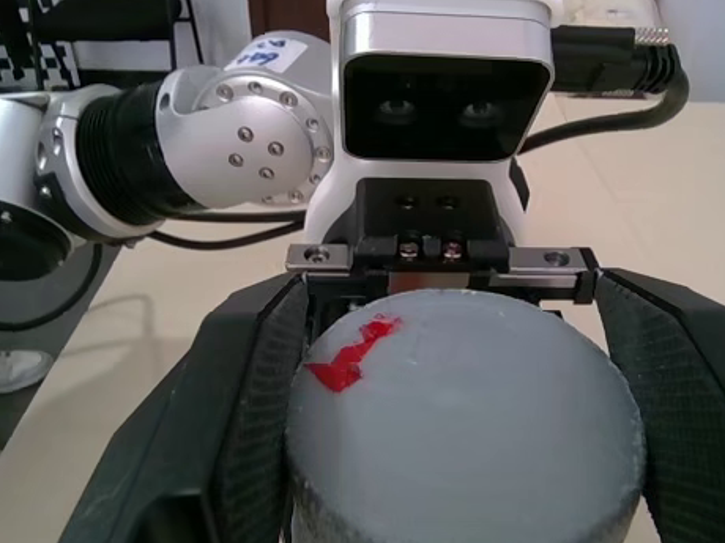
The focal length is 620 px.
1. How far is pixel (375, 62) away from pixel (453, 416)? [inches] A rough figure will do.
Just about 3 inches.
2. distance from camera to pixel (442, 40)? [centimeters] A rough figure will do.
Looks like 11 centimeters.
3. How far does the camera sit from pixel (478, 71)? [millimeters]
Pixel (478, 71) sits about 117 millimeters away.
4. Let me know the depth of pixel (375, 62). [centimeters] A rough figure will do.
Approximately 11 centimeters.
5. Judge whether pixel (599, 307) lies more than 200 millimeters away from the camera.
no
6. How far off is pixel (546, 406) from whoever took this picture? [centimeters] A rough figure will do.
That's 8 centimeters.
